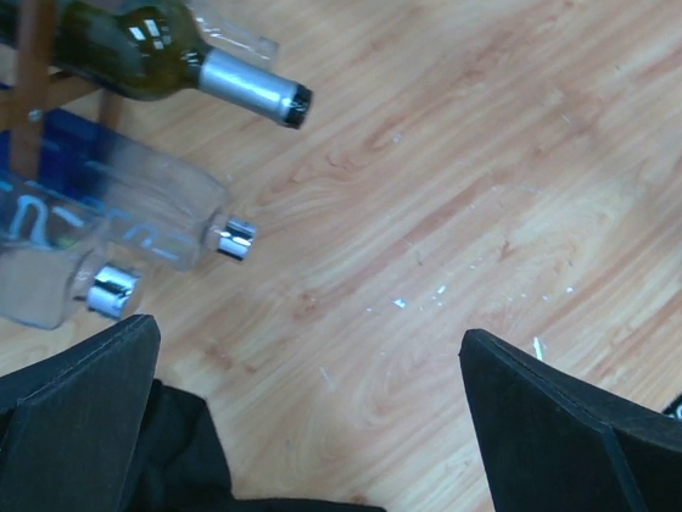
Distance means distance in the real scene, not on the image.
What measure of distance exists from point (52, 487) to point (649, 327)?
54.9 cm

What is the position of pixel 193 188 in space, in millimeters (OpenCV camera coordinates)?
(-108, -49, 379)

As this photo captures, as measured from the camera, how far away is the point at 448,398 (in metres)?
0.467

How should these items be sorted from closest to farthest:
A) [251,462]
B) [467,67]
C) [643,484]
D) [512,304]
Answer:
[643,484] < [251,462] < [512,304] < [467,67]

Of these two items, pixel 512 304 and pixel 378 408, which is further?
pixel 512 304

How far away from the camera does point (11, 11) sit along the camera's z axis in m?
0.303

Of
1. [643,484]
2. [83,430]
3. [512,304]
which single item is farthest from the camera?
[512,304]

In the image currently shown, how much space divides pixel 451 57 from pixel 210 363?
1.258 ft

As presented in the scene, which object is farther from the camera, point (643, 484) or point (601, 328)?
point (601, 328)

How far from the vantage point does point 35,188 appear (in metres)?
0.305

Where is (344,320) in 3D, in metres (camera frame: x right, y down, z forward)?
(0.002, 0.057, 0.468)

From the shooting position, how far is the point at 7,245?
0.879ft

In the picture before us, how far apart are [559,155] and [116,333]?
0.514 metres

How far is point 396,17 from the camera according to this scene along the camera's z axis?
0.546 metres

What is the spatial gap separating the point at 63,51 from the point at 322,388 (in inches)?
12.44

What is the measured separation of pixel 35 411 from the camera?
8.2cm

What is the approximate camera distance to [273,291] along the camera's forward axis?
1.518 ft

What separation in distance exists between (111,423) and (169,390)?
330 millimetres

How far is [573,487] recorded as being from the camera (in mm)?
85

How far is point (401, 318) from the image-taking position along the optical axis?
1.563ft

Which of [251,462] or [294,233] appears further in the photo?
[294,233]

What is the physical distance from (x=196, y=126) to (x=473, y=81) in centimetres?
28.0

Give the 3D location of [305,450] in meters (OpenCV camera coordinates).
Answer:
(-0.031, 0.163, 0.437)
